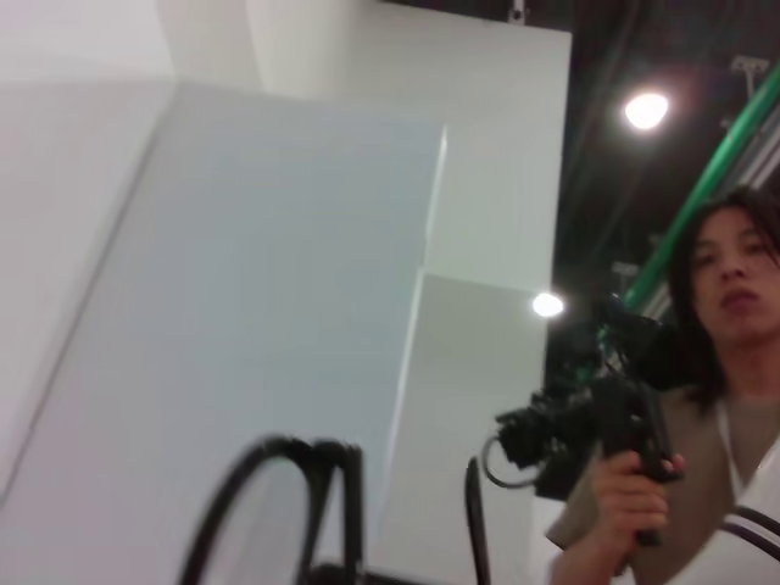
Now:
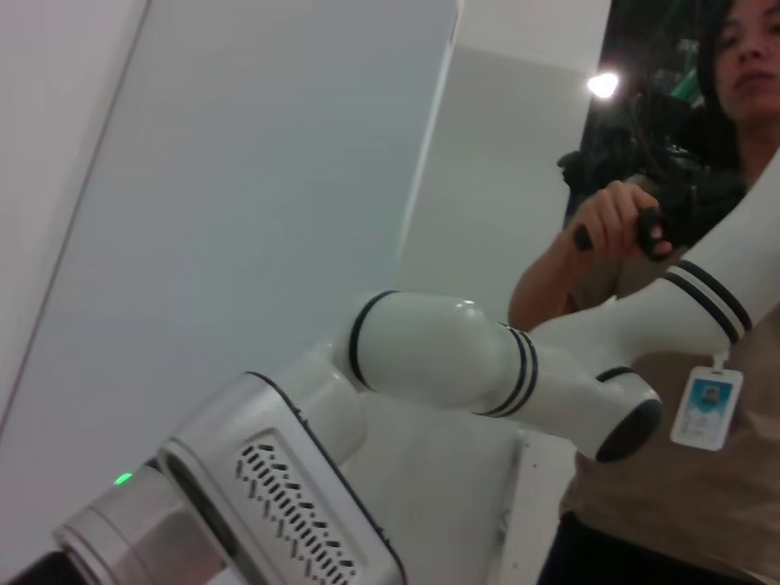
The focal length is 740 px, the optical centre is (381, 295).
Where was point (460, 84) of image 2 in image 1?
[417, 307]
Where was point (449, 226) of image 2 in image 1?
[415, 448]
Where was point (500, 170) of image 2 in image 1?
[463, 389]
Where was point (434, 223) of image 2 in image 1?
[400, 446]
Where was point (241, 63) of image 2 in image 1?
[207, 291]
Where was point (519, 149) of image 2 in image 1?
[481, 367]
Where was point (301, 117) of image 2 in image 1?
[269, 343]
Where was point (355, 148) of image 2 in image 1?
[327, 372]
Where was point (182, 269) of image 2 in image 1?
[130, 519]
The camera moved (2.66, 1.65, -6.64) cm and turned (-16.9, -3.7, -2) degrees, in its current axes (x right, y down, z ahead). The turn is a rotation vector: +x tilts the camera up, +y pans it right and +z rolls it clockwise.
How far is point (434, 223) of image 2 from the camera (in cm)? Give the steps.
Same point in image 1: (400, 446)
Lens distortion: small
With the camera's turn undone = (400, 446) rotated by (16.9, 3.7, 2) degrees = (446, 227)
Disparity in x = 446 - 434 = 12 px
Pixels from centre = 446 - 381 = 65 px
Depth = (focal length × move right - pixels from centre × move ahead) / disparity = (740 × 2.66 - 65 × (-6.64)) / 12 = (1968.4 - (-431.6)) / 12 = 2400 / 12 = 200.0 cm
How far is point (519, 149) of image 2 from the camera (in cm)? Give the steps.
Same point in image 1: (481, 367)
Lens distortion: small
With the camera's turn undone = (481, 367) rotated by (16.9, 3.7, 2) degrees = (534, 151)
Disparity in x = 534 - 519 = 15 px
Pixels from centre = 534 - 381 = 153 px
Depth = (focal length × move right - pixels from centre × move ahead) / disparity = (740 × 2.66 - 153 × (-6.64)) / 15 = (1968.4 - (-1015.92)) / 15 = 2984.32 / 15 = 199.0 cm
